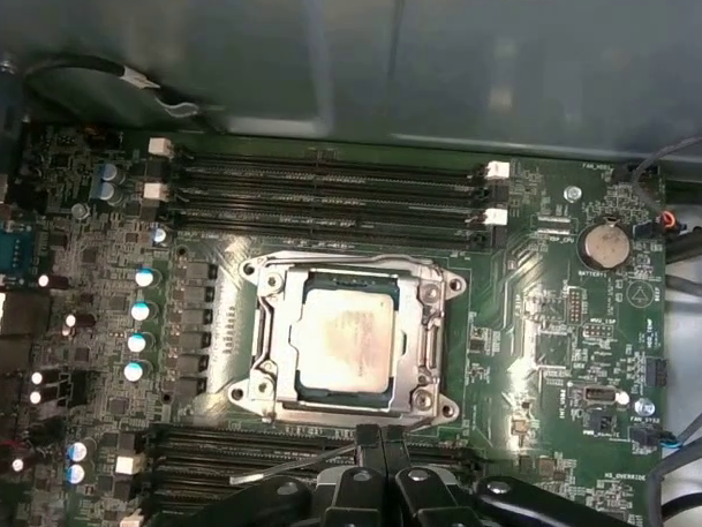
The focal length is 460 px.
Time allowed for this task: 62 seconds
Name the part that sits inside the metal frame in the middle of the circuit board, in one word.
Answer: Processor
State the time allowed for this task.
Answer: 62 seconds
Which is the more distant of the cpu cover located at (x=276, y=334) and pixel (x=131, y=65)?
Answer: The cpu cover located at (x=276, y=334)
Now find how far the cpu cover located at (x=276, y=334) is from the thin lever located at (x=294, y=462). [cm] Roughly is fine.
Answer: 5 cm
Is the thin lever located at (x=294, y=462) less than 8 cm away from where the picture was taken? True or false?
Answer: False
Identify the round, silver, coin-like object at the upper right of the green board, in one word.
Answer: Battery
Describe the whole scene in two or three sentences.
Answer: A green computer motherboard sits inside a grey metal case, with a silver processor held in a metal frame near the middle. Long dark memory slots run above and below the processor, and small components and cables surround it. A black gripper reaches in from the bottom edge of the photo.
